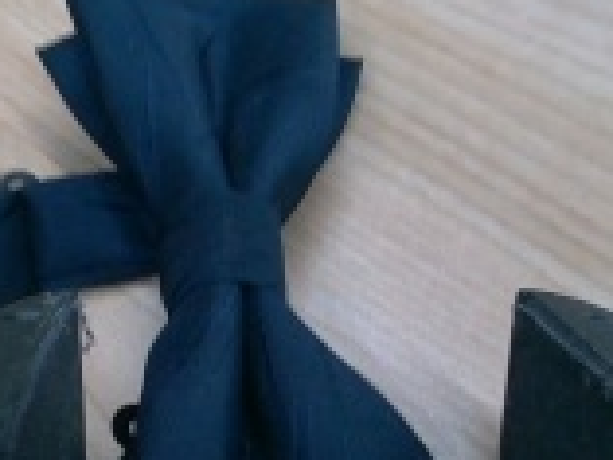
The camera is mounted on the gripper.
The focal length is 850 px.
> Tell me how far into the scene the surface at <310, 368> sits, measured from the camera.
~3.9 inches
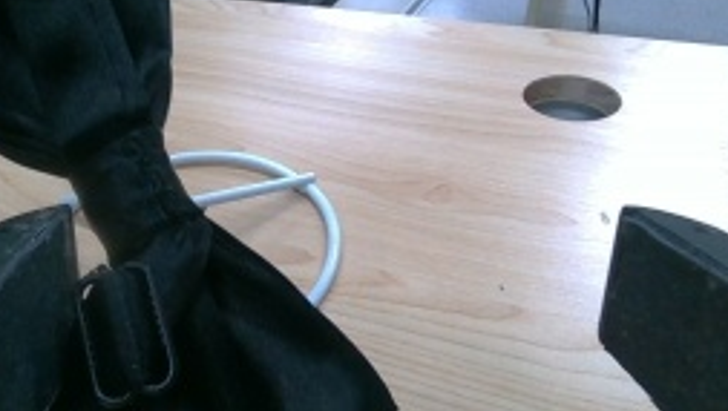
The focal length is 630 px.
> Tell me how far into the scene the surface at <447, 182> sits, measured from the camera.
~11.7 inches
